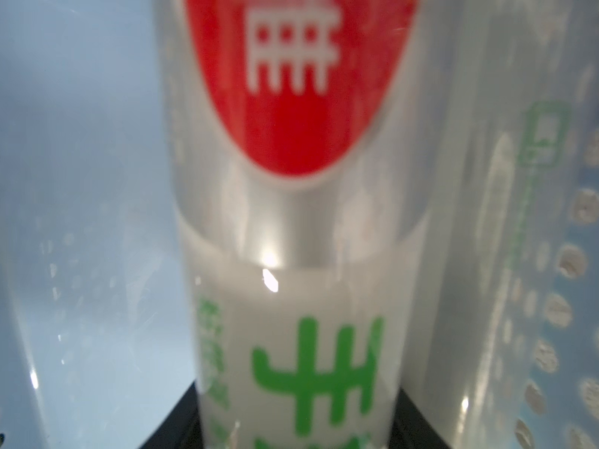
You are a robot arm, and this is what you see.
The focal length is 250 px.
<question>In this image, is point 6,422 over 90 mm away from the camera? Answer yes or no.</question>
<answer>Yes</answer>
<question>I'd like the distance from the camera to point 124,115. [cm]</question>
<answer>10.7 cm.</answer>
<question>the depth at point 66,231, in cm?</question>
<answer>That's 12.0 cm.</answer>
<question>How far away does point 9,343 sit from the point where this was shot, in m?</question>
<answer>Approximately 0.133 m.</answer>
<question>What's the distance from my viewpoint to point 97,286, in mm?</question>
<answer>I'd say 125 mm.</answer>
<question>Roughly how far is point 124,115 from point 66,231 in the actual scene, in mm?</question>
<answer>I'd say 61 mm.</answer>
